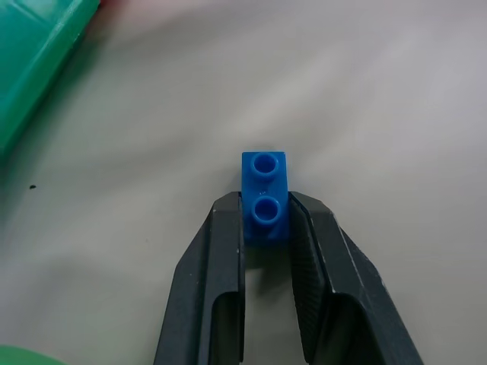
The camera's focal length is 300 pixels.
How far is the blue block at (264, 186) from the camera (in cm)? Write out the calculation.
True size ≈ 3.0 cm
Edge pixels: (263, 151), (266, 245)
Size in the image = sqrt((266 - 263)^2 + (245 - 151)^2) = 94 px
Distance from the camera = focal length * true size / size in the image = 300 * 3.0 / 94 = 9.6 cm
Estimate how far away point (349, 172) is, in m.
0.118
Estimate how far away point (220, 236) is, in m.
0.070
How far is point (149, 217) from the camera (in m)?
0.120
